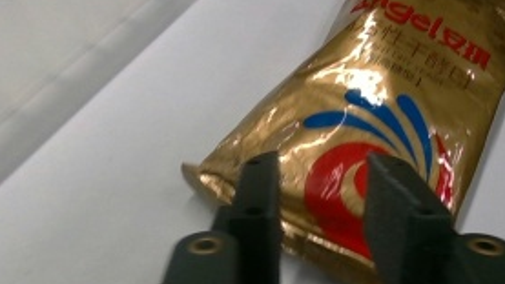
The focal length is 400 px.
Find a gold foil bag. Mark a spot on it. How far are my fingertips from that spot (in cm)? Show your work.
Where the fingertips would meet: pixel (333, 217), depth ≈ 11.2 cm
Gold foil bag: pixel (394, 91), depth ≈ 14.9 cm
Ahead = object depth - fingertip depth = 14.9 - 11.2 = 3.7 cm
Right of the fingertips ≈ 2.7 cm
Down from the fingertips ≈ -4.5 cm
Straight-line distance = sqrt(ahead^2 + right^2 + down^2) = sqrt(3.7^2 + 2.7^2 + (-4.5)^2) = 6.4 cm
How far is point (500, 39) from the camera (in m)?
0.17
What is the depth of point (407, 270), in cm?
8.3
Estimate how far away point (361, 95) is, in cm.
14.8
